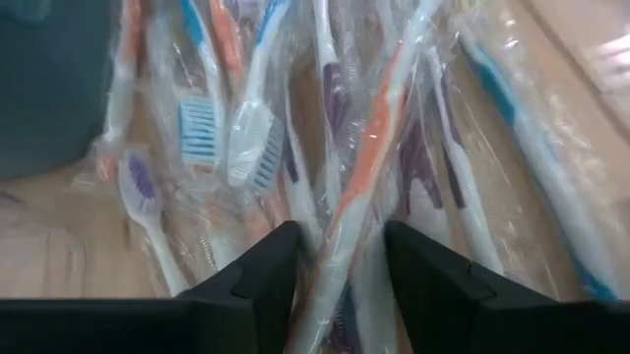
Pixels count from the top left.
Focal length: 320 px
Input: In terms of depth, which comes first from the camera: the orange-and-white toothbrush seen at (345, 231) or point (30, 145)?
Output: the orange-and-white toothbrush seen at (345, 231)
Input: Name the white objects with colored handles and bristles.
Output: Toothbrushes in clear wrappers
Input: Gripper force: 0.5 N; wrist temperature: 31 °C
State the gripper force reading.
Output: The gripper force reads 0.5 N.
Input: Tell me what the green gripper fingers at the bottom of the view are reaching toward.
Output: The gripper fingers are black, not green, and they are reaching toward a wrapped toothbrush.
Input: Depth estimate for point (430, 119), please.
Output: 12.4 cm
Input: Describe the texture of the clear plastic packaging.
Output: The clear plastic is wrinkled and shiny, with bright glints of light.
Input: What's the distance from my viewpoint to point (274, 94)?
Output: 12.9 cm
